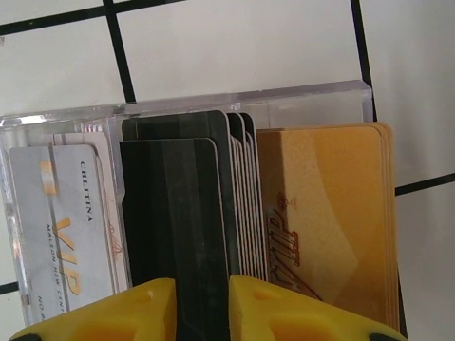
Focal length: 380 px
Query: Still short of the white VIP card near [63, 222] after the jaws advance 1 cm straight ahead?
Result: Yes
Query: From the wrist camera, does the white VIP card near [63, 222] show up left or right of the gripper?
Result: Left
